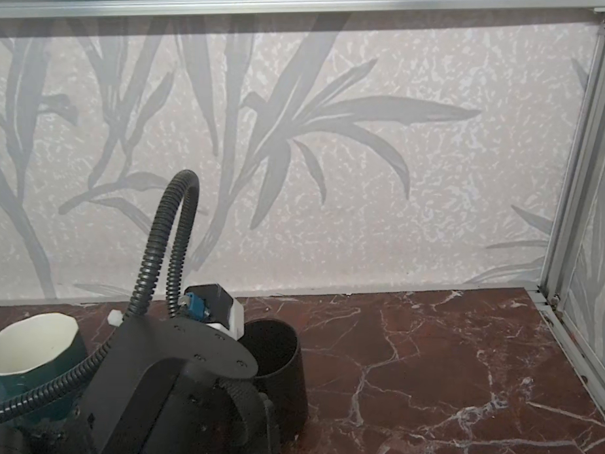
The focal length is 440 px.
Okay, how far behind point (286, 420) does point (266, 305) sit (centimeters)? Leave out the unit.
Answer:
21.4
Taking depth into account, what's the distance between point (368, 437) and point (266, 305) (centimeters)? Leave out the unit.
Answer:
26.0
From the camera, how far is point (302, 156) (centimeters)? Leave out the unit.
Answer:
63.5
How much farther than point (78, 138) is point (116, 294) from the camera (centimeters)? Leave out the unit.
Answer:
10.8
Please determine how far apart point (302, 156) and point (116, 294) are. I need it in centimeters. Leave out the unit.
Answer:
37.8
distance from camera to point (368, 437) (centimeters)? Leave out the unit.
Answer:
45.9
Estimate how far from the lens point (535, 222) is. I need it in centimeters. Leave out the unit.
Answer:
65.5
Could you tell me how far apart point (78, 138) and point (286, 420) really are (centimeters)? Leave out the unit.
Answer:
45.5
